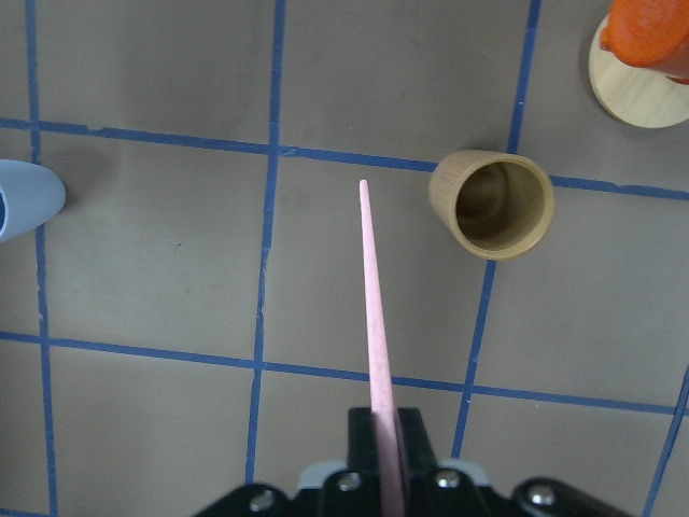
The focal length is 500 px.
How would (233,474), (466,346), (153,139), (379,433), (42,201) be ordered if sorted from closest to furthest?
1. (379,433)
2. (42,201)
3. (153,139)
4. (466,346)
5. (233,474)

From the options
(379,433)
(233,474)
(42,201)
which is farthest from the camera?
(233,474)

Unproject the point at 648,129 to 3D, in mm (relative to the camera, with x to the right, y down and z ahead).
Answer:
(294, -126, 487)

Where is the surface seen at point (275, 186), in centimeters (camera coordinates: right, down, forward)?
(-7.4, -7.4, 51.5)

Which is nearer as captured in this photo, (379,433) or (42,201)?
(379,433)

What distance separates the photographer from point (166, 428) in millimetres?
590

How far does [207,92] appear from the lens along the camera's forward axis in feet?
1.621

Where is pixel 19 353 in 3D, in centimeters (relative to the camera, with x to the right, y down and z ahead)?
(-37.6, 11.0, 57.3)

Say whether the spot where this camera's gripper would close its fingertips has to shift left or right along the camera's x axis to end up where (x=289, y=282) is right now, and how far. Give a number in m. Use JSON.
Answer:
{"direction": "left", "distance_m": 0.074}

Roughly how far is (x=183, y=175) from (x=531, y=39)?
365mm

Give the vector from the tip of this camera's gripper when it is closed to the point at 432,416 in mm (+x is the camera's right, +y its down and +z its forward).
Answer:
(86, 123, 413)

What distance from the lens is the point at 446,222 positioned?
1.357 feet

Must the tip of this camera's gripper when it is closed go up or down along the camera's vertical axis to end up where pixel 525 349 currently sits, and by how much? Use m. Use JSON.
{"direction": "down", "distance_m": 0.042}

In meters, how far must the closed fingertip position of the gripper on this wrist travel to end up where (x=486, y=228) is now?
0.362

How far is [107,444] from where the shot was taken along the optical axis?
598 mm

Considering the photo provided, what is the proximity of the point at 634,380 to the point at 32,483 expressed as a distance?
725 millimetres

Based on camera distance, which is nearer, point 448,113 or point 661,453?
point 448,113

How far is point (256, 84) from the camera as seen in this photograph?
0.490 m

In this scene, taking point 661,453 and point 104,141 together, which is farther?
point 661,453

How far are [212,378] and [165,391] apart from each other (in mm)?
59

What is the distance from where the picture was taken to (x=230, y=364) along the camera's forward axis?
0.567 metres

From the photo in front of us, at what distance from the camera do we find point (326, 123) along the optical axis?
0.497 m

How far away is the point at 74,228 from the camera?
53.4cm

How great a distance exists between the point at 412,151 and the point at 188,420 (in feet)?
1.305

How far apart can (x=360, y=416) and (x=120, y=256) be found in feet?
1.524

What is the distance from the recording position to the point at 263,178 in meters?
0.513

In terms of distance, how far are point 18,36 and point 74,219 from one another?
185 millimetres
